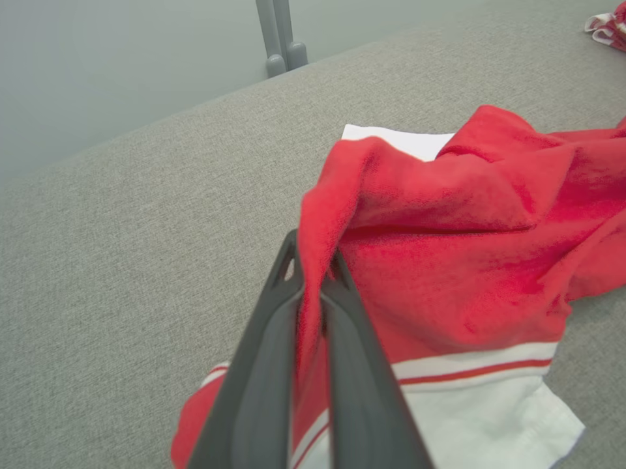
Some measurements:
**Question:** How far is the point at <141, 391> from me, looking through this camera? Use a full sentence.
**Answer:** Seen from the camera, the point at <141, 391> lies at a depth of 16.5 centimeters.

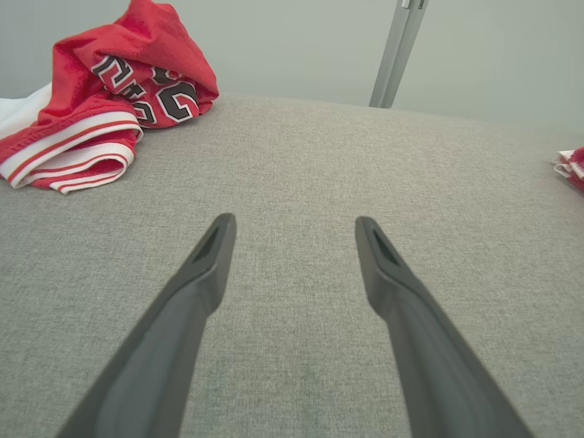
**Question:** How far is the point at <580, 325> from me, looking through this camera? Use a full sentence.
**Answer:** Seen from the camera, the point at <580, 325> lies at a depth of 19.3 centimeters.

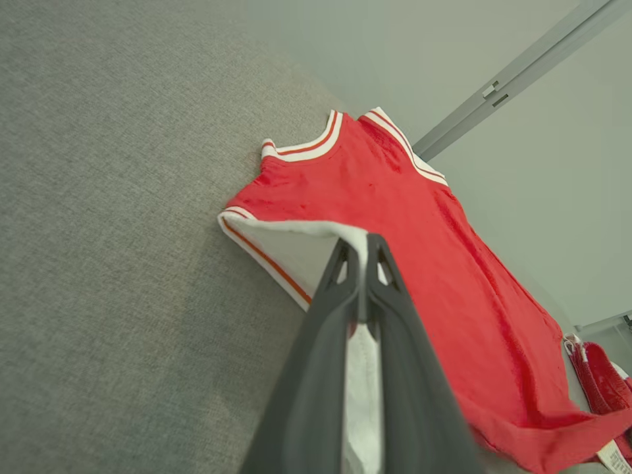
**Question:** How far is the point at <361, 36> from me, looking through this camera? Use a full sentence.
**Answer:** Seen from the camera, the point at <361, 36> lies at a depth of 57.8 centimeters.

